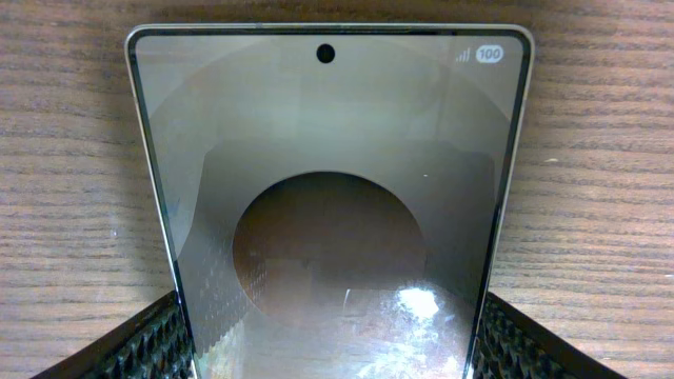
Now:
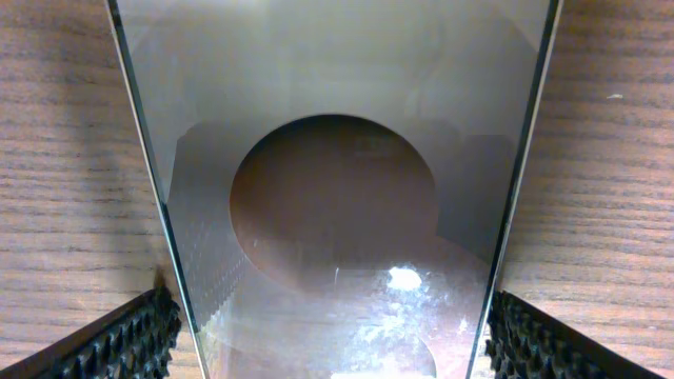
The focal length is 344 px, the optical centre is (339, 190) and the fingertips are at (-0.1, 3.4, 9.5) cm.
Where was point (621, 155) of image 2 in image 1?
[562, 208]
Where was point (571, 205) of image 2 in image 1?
[522, 252]
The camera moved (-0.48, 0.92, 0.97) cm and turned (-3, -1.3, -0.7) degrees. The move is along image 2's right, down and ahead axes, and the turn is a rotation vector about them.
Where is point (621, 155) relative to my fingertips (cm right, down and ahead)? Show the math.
Match in image 1: (562, 208)
Lens distortion: small
Without the rotation = (562, 208) rotated by (3, 1.3, 0.7) degrees = (573, 193)
Disparity in x = 573 - 621 = -48 px
Pixels from centre = 573 - 339 = 234 px
Depth = (focal length * move right - pixels from centre * move ahead) / disparity = (344 * (-0.48) - 234 * 0.97) / (-48) = (-165.12 - 226.98) / (-48) = -392.1 / (-48) = 8.2 cm
Right of the camera = (x - centre x) * depth / focal length = (621 - 339) * 8.2 / 344 = 6.7 cm
Down from the camera = (y - centre y) * depth / focal length = (155 - 190) * 8.2 / 344 = -0.8 cm
From the fingertips = (right, down, depth) - fingertips = (6.7, -0.8, 8.2) - (-0.1, 3.4, 9.5) = (6.8, -4.2, -1.3) cm
Would the fingertips close on that exact spot? no
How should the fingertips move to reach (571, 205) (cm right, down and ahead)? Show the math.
Match in image 1: (522, 252)
Lens distortion: small
Without the rotation = (522, 252) rotated by (3, 1.3, 0.7) degrees = (530, 236)
Disparity in x = 530 - 571 = -41 px
Pixels from centre = 530 - 339 = 191 px
Depth = (focal length * move right - pixels from centre * move ahead) / disparity = (344 * (-0.48) - 191 * 0.97) / (-41) = (-165.12 - 185.27) / (-41) = -350.39 / (-41) = 8.5 cm
Right of the camera = (x - centre x) * depth / focal length = (571 - 339) * 8.5 / 344 = 5.7 cm
Down from the camera = (y - centre y) * depth / focal length = (205 - 190) * 8.5 / 344 = 0.4 cm
From the fingertips = (right, down, depth) - fingertips = (5.7, 0.4, 8.5) - (-0.1, 3.4, 9.5) = (5.8, -3.0, -1.0) cm
Would the fingertips close on that exact spot? no
